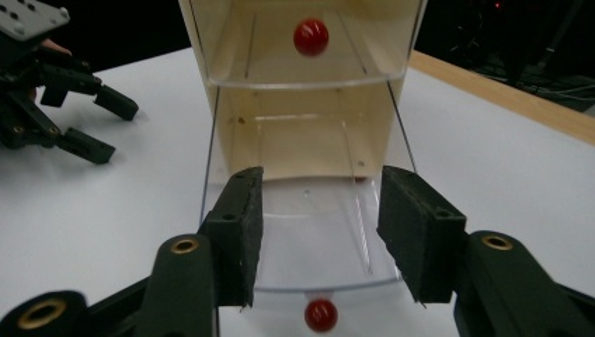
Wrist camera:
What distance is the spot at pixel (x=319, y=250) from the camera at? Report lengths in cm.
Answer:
Approximately 21.9cm
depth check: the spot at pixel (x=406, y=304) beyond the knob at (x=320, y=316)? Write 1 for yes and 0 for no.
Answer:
1
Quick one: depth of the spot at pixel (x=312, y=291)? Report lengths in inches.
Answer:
Approximately 7.8in
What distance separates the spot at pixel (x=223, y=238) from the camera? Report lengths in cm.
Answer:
Approximately 7.1cm
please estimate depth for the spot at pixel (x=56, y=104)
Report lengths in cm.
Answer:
Approximately 31.4cm
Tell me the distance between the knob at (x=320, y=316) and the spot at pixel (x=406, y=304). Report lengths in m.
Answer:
Approximately 0.083m
